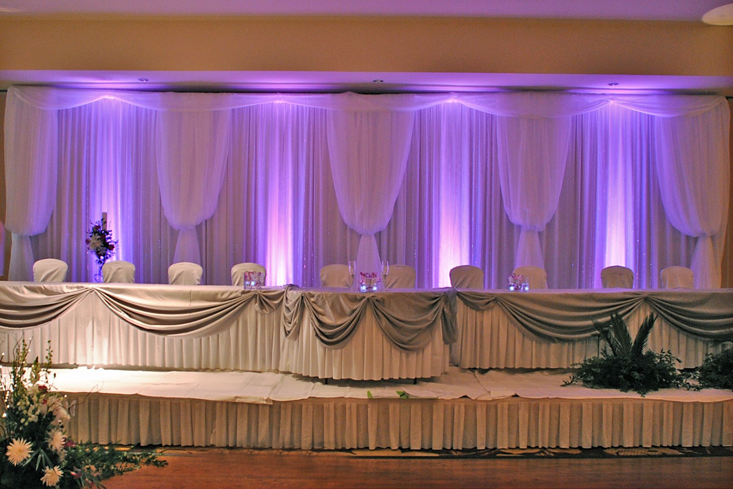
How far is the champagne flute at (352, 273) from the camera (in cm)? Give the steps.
Endpoints: (352, 260), (351, 286)
Actual size ≈ 19.9 cm
Apparent size = √((352 − 351)² + (286 − 260)²) = 26 px
Focal length ≈ 550 px
Distance = focal length × actual size ÷ apparent size = 550 × 19.9 ÷ 26 = 421.0 cm
